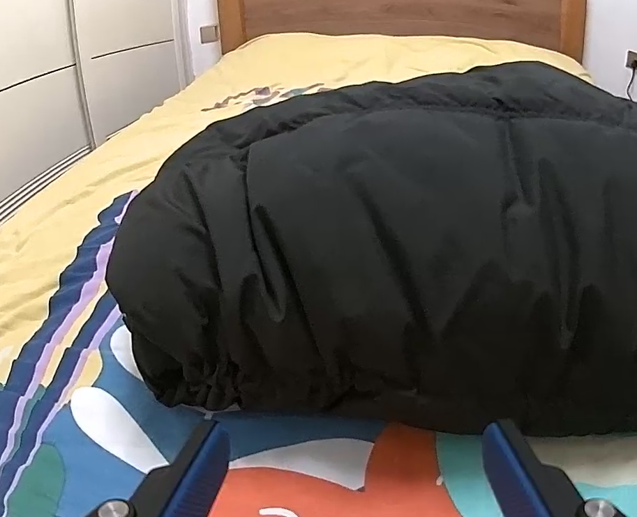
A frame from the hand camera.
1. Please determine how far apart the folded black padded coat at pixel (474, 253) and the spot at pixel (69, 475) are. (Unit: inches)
9.2 inches.
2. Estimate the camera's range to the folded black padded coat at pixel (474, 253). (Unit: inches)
6.1 inches.
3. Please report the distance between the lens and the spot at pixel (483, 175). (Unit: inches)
6.6 inches.
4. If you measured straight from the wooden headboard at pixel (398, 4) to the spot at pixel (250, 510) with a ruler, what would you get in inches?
72.5 inches.
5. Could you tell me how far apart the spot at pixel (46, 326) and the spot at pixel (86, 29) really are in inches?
52.9 inches.
